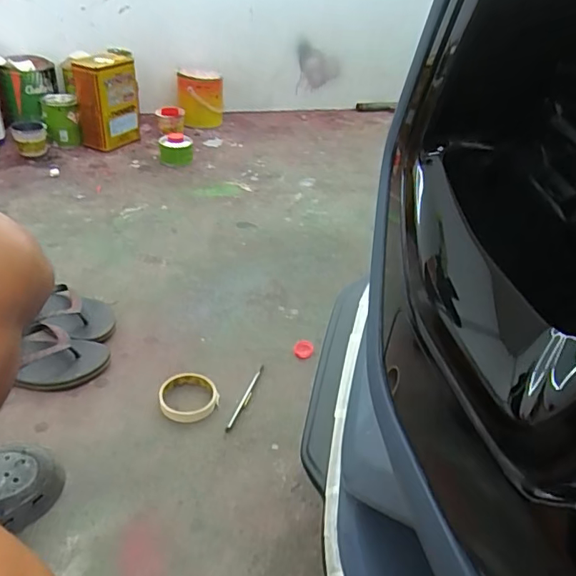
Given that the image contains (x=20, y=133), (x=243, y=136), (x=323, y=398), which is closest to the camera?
(x=323, y=398)

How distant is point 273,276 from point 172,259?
8.36 inches

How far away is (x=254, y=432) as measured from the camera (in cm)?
74.2

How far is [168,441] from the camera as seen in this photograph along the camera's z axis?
0.73 m

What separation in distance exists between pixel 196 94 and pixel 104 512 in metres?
1.36

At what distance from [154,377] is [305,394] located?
0.800 feet

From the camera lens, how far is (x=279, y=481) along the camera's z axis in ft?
2.25

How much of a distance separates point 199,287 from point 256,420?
341 millimetres

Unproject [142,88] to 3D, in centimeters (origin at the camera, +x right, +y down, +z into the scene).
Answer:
(-49.9, -68.5, 175.5)

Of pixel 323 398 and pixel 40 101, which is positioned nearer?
pixel 323 398

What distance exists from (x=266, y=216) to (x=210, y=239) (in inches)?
7.03

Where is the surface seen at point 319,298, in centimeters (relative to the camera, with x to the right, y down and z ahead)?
(6.3, 2.1, 103.7)

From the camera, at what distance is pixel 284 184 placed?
140.2 centimetres

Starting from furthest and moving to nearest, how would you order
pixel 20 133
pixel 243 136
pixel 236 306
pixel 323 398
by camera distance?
pixel 243 136
pixel 20 133
pixel 236 306
pixel 323 398

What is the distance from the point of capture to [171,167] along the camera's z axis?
146.3 cm

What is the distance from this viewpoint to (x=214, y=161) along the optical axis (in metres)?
1.49

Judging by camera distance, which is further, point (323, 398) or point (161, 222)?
point (161, 222)

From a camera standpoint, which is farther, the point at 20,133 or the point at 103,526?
the point at 20,133

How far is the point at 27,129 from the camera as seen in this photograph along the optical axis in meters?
1.47

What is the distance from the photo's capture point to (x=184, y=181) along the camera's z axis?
1399 millimetres

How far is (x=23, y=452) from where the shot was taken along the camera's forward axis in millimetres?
629

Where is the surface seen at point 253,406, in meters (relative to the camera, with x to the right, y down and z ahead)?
(-0.053, 0.182, 0.781)

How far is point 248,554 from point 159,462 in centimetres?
17.7
